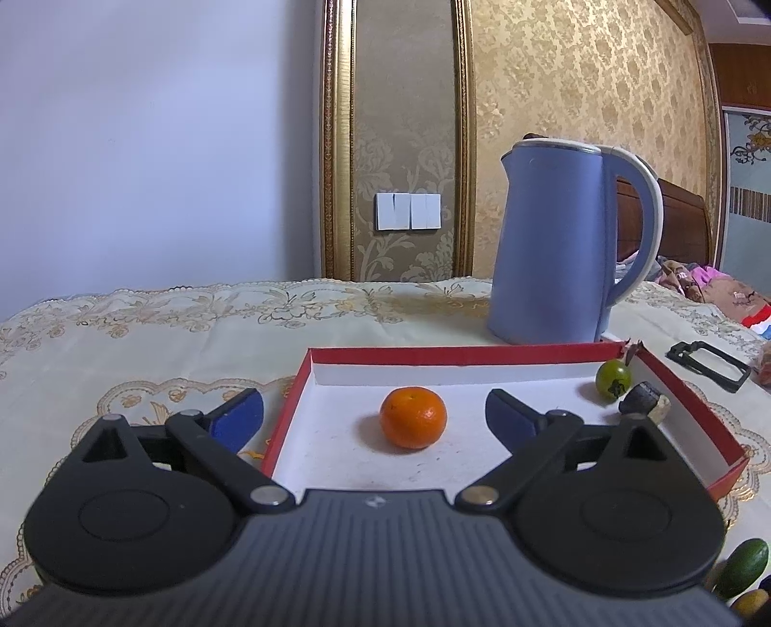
(1) Would getting the blue kettle to the red-rimmed white tray at 327,442 involve moving it closer to the camera or farther from the camera?
Solution: closer
(2) Is the orange at 413,414 skinnier than 1 in? Yes or no?
Solution: no
(3) The red-rimmed white tray at 327,442 is the destination. Which way should the blue kettle be pushed: left or right?
Solution: left
(4) quick one: does the green fruit at 614,377 move right or left to get to the red-rimmed white tray at 327,442?
Solution: left
(5) Moving the blue kettle toward the red-rimmed white tray at 327,442: up or down, as seen in the picture?
Solution: down
(6) which direction in depth does the blue kettle travel to get to the orange at 413,414: farther from the camera or closer to it?
Solution: closer
(7) Measured against the orange at 413,414, does the blue kettle sit left or right in the frame?
Solution: right
(8) Should the orange at 413,414 go down or up in the frame in order to reach the blue kettle?
Solution: up
